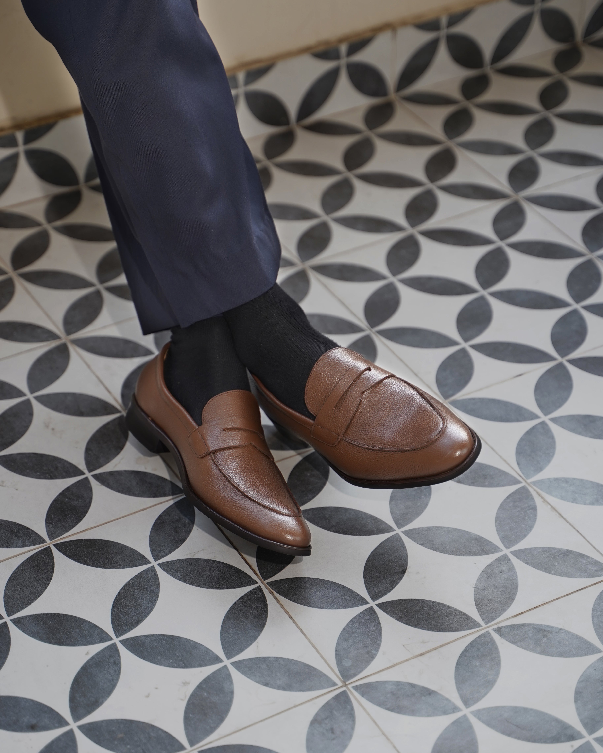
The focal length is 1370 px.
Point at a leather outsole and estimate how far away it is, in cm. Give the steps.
Position in the image: (166, 444)
Opposite edges: (126, 414), (308, 556)
Size in the image = √((308 - 126)² + (556 - 414)²) = 231 px
Physical size ≈ 24.3 cm
Depth = focal length · physical size / size in the image = 1370 · 24.3 / 231 = 144.1 cm
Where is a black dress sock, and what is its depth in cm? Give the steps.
Position in the image: (277, 345)
Opposite edges: (255, 298), (312, 417)
Size in the image = √((312 - 255)² + (417 - 298)²) = 132 px
Physical size ≈ 13.8 cm
Depth = focal length · physical size / size in the image = 1370 · 13.8 / 132 = 143.2 cm
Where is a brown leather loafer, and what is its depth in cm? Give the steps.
Position in the image: (376, 425)
Opposite edges: (254, 377), (471, 463)
Size in the image = √((471 - 254)² + (463 - 377)²) = 233 px
Physical size ≈ 23.4 cm
Depth = focal length · physical size / size in the image = 1370 · 23.4 / 233 = 137.6 cm
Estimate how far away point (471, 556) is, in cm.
138.7
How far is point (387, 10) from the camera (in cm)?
199.6
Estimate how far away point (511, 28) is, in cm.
212.5
